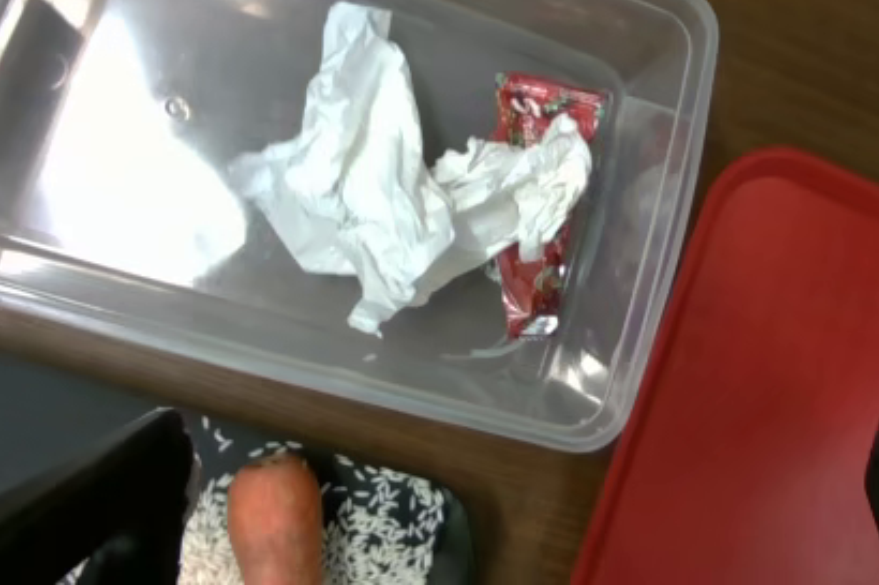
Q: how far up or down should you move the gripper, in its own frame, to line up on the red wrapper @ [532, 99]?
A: down: 3.5 cm
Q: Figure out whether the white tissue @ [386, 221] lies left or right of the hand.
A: left
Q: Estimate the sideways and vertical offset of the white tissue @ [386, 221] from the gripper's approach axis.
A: left: 6.5 cm; down: 6.9 cm
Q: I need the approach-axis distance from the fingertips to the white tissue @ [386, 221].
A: ~19.6 cm
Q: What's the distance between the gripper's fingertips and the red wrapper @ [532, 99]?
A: ~26.5 cm
